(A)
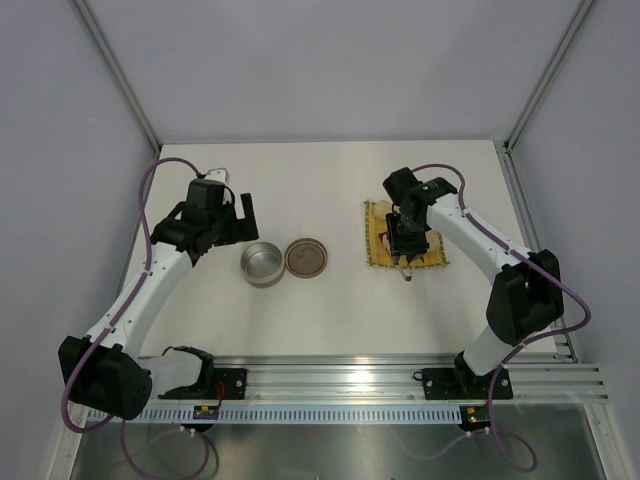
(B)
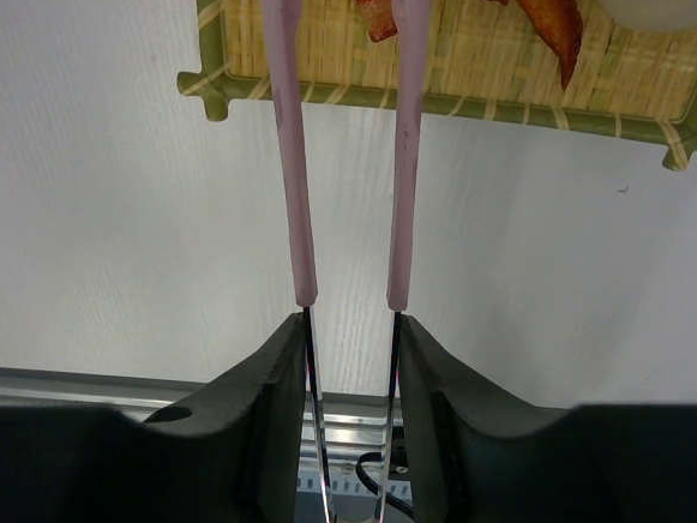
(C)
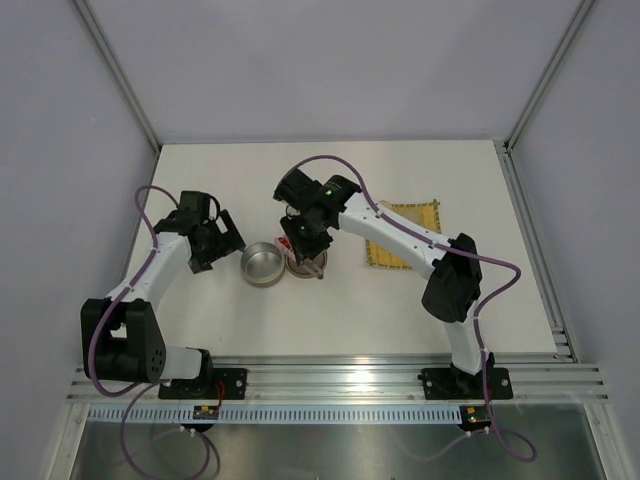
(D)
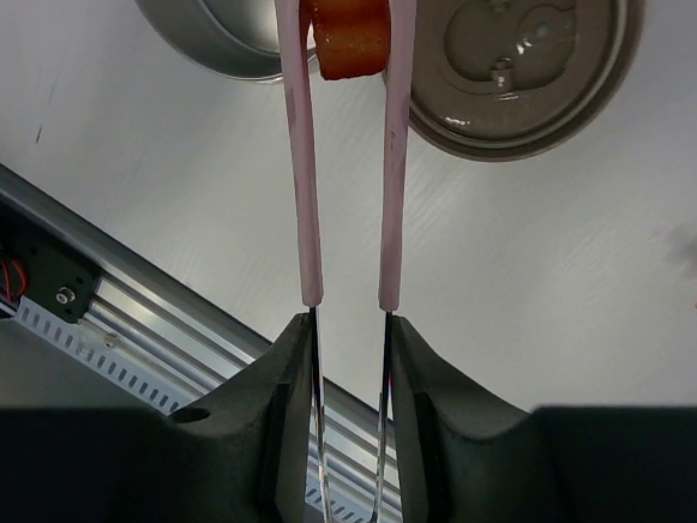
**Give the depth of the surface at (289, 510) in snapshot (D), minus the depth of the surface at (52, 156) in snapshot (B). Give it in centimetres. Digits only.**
-15.6

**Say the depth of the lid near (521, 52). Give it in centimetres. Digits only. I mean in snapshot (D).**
22.3

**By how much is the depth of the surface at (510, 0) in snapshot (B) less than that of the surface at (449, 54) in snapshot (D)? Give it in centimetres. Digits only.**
5.1

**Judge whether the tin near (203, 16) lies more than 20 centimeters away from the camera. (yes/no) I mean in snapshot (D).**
Yes.

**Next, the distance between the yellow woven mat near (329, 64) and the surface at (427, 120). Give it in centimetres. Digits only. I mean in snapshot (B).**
5.3

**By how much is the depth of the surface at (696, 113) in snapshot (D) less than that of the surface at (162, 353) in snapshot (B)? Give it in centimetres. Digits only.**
11.1

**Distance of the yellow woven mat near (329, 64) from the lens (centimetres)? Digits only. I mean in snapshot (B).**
19.4

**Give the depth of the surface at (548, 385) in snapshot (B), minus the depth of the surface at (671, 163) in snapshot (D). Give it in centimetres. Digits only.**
10.2

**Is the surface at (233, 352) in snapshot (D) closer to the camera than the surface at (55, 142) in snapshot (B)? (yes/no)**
No.

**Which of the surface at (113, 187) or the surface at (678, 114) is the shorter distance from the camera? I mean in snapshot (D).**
surface at (678, 114)

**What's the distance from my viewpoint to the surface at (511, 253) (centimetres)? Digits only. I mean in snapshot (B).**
26.4

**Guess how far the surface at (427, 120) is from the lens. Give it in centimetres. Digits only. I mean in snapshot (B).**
21.8

